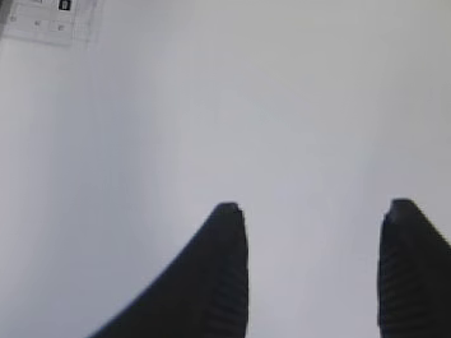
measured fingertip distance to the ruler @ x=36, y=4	21.7 centimetres
